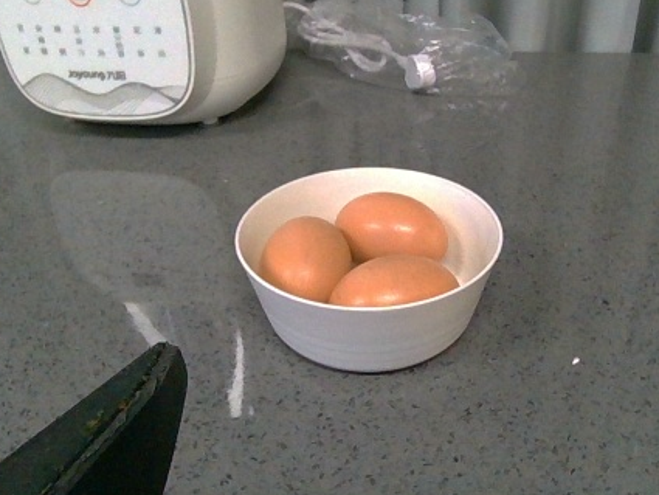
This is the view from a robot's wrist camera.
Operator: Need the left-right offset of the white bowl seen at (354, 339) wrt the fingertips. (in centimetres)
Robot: Close to 1.7 cm left.
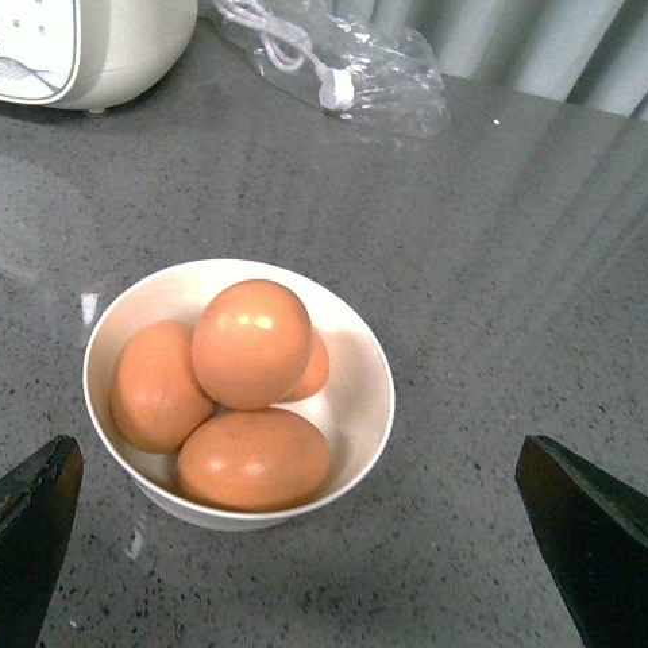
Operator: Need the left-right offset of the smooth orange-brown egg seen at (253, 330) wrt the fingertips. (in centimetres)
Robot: Close to 0.5 cm left.
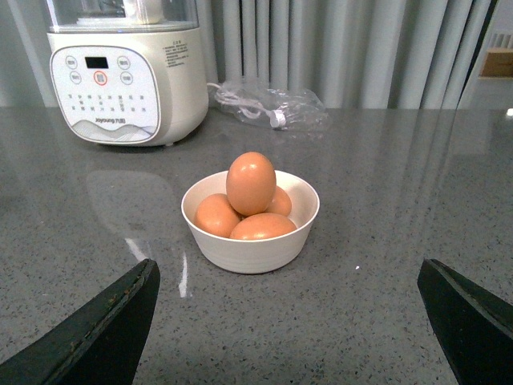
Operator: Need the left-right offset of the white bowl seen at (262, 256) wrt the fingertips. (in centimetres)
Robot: Close to 0.5 cm left.
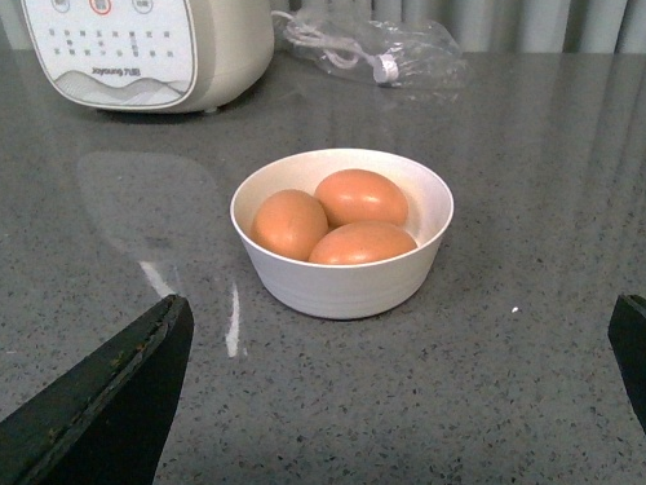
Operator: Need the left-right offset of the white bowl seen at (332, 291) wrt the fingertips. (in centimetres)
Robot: Close to 1.7 cm left.
